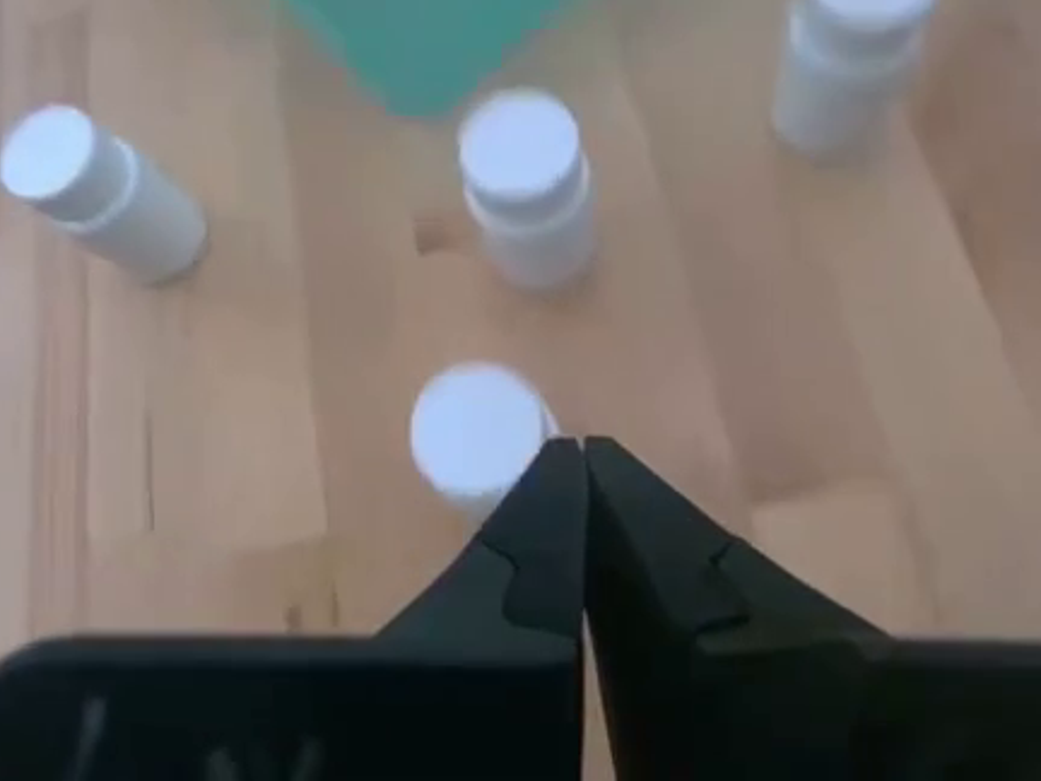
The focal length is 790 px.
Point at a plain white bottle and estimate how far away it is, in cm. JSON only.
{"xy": [863, 10], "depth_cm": 22.4}
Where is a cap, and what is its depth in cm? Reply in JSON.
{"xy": [483, 423], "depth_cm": 20.4}
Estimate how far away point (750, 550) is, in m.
0.072
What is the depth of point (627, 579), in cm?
7.4
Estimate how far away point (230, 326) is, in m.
0.307
